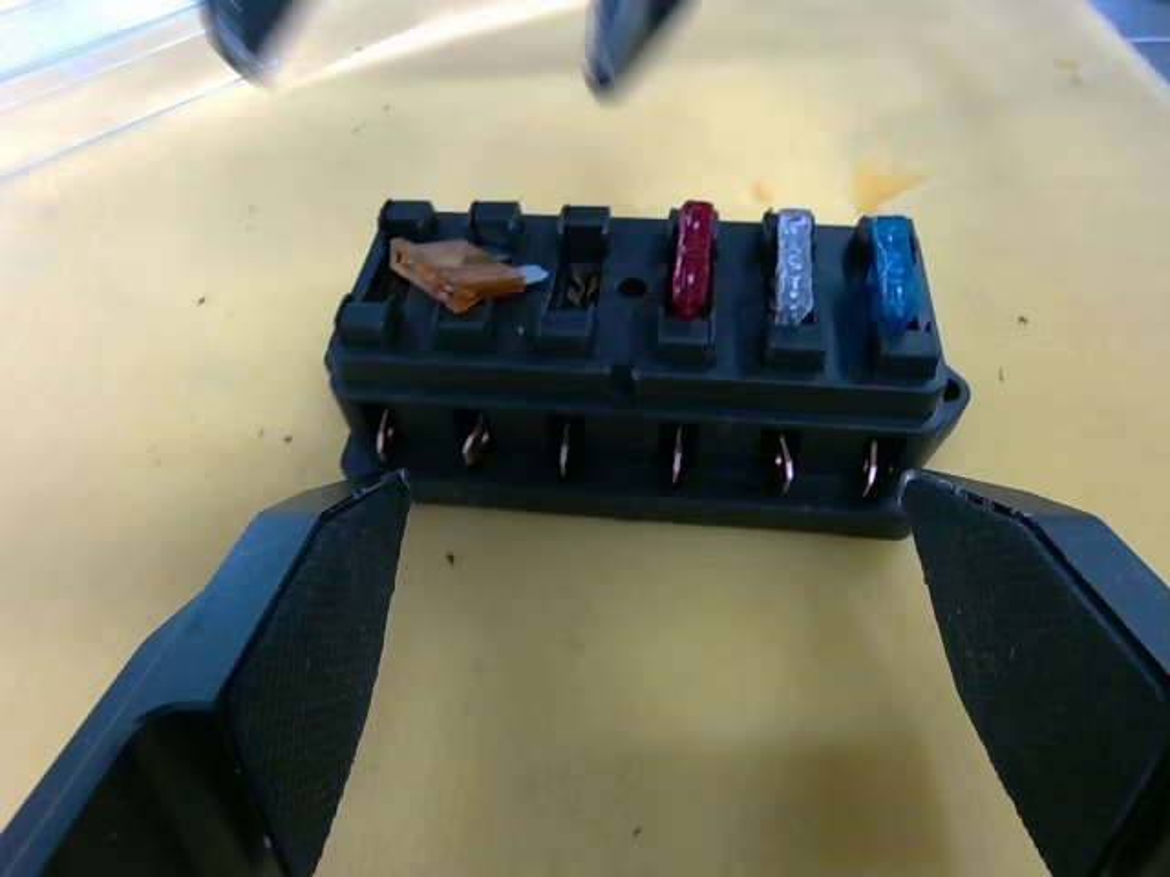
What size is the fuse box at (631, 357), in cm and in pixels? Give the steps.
True size ≈ 10.0 cm
Opposite edges: (331, 336), (962, 381)
Size in the image = √((962 - 331)² + (381 - 336)²) = 633 px
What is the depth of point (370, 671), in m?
0.087
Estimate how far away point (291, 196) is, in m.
0.179
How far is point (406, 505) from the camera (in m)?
0.106
